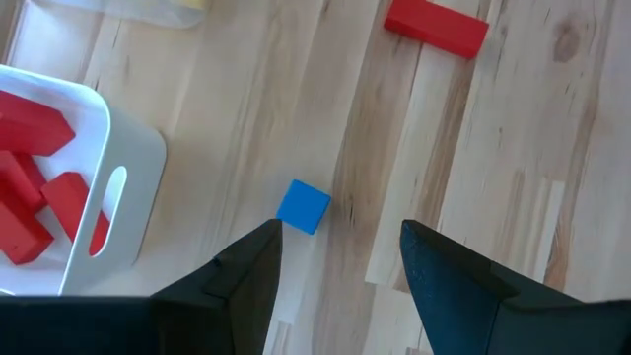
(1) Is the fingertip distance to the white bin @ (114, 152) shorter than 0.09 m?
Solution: No
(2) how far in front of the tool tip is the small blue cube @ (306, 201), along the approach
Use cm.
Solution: 11.0 cm
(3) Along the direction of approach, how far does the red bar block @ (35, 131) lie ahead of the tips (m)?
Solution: 0.130 m
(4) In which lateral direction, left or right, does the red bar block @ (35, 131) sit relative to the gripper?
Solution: Left
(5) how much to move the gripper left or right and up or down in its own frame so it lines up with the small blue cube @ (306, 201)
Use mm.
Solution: Left 19 mm, then down 36 mm
